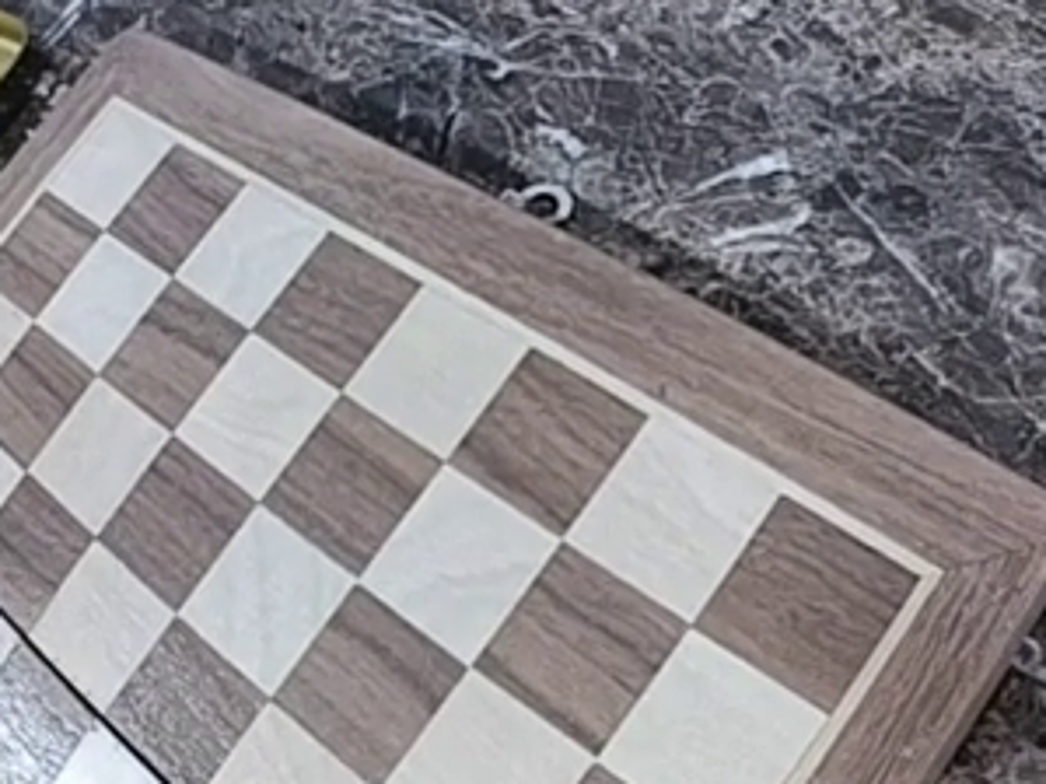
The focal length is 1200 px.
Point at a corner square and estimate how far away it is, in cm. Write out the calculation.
Location: (809, 600)
Edge pixels: (763, 671), (850, 535)
Span in pixels = sqrt((850 - 763)^2 + (671 - 535)^2) = 161 px
Actual span: about 2.9 cm
Depth = focal length * actual span / span in pixels = 1200 * 2.9 / 161 = 21.6 cm
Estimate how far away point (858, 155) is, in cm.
27.2
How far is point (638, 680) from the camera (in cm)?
21.5
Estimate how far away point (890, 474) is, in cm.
21.6
